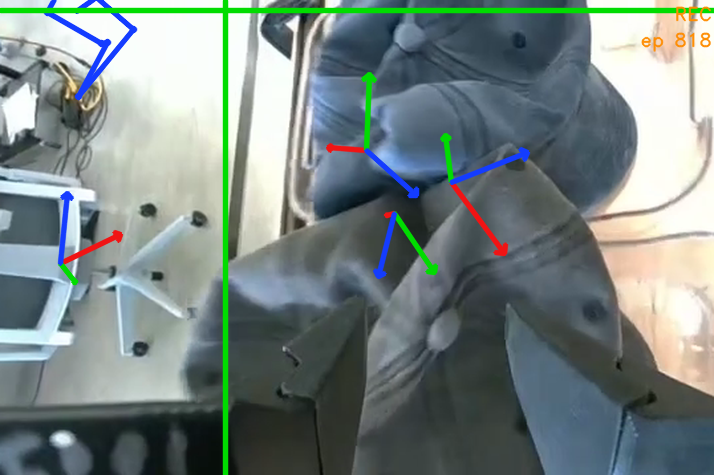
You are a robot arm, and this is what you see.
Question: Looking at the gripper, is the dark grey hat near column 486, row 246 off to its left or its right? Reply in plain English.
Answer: The side of the gripper that the dark grey hat near column 486, row 246 is on is the right.

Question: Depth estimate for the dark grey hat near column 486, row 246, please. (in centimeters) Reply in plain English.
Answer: Measured from the camera, the dark grey hat near column 486, row 246 is 18.4 centimeters away.

